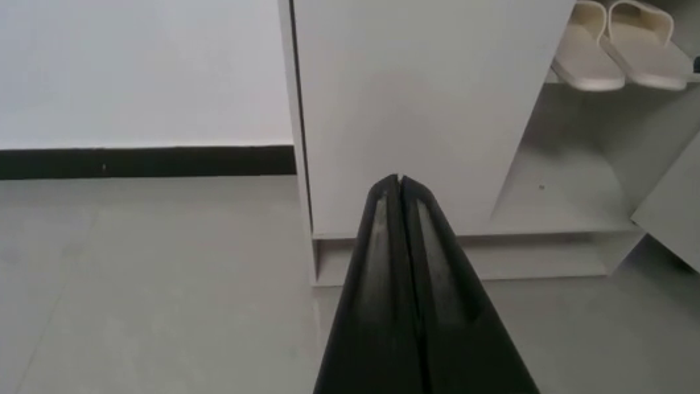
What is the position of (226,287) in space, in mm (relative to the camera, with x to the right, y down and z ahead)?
(-148, 109, 521)

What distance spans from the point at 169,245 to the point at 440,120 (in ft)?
1.276

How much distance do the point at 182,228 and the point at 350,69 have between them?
370 mm

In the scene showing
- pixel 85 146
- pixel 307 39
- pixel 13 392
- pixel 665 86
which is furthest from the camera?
pixel 85 146

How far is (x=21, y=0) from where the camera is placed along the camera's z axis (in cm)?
45.8

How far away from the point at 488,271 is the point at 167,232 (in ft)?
1.353

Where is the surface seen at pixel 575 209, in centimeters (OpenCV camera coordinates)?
(25.1, 1.4, 47.1)

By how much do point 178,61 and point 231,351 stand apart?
33.4cm

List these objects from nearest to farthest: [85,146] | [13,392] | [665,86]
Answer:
[665,86] → [13,392] → [85,146]

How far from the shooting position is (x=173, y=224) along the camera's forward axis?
57.3 centimetres

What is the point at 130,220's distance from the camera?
57.7 cm

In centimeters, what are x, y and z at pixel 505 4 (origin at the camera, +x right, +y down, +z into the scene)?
(10.0, -12.3, 27.5)

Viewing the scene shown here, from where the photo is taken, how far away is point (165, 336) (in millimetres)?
485

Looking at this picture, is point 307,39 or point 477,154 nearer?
point 307,39

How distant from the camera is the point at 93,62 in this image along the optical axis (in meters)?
0.505

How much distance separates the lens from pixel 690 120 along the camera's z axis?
15.38 inches

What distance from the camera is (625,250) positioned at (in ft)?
1.628

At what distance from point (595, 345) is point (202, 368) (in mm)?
443

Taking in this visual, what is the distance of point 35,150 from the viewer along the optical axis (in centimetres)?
57.7

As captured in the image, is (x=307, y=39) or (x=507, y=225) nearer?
(x=307, y=39)

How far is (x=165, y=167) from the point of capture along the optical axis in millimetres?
600

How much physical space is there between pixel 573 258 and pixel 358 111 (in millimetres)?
378

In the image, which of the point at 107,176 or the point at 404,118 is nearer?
the point at 404,118
